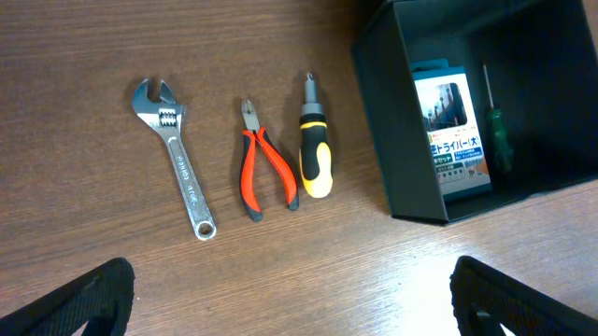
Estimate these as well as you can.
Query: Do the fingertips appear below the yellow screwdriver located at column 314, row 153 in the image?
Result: yes
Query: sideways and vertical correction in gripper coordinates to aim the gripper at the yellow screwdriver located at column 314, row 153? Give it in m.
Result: right by 0.013, down by 0.034
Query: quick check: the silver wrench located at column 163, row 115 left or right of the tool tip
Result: left
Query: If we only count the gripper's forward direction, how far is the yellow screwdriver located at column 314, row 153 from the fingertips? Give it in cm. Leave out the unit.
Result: 17.7
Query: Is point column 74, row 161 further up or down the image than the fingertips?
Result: up
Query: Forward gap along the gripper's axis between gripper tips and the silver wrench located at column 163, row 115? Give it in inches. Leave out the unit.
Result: 7.2
